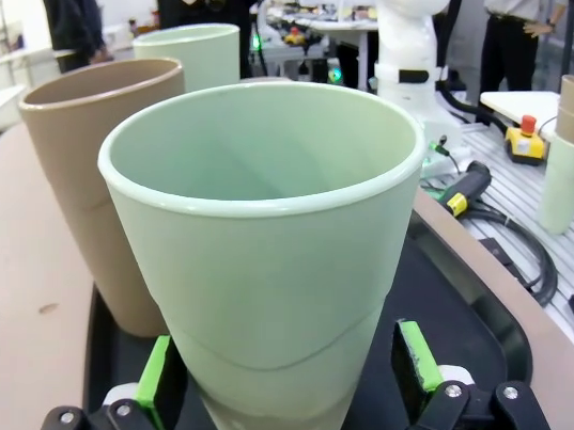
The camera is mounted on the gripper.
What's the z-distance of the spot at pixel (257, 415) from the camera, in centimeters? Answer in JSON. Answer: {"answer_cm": 11}
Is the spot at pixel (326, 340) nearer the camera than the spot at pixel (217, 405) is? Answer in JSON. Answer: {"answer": true}
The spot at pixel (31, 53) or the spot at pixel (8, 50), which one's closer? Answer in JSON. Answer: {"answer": "spot at pixel (31, 53)"}
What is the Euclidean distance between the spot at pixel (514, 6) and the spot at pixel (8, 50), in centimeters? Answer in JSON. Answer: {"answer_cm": 425}
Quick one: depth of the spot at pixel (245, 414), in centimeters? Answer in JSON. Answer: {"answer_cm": 11}
